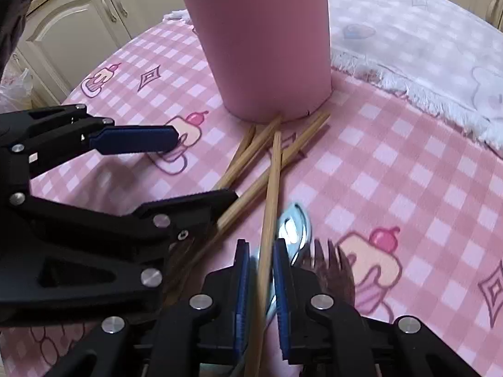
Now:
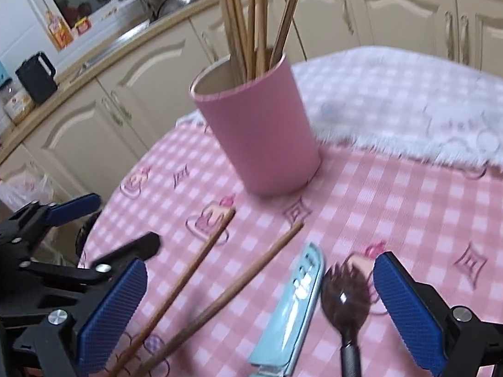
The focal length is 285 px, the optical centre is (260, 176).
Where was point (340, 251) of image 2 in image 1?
[336, 224]
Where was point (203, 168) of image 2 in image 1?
[178, 71]
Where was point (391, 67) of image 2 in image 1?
[435, 12]
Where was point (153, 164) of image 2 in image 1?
[123, 61]
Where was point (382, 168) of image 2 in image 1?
[412, 123]
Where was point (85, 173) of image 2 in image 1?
[69, 70]
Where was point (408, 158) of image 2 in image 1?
[446, 122]
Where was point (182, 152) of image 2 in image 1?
[159, 50]
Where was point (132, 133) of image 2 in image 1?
[125, 32]
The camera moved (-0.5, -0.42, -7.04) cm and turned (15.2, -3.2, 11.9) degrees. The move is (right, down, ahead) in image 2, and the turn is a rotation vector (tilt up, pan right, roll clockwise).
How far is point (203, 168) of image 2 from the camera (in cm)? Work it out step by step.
Match in image 1: (178, 71)
Lens distortion: too large to triangulate
Depth ≈ 32.2 cm
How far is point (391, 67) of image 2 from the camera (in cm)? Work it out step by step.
Match in image 1: (435, 12)
Lens distortion: too large to triangulate
Depth ≈ 32.6 cm
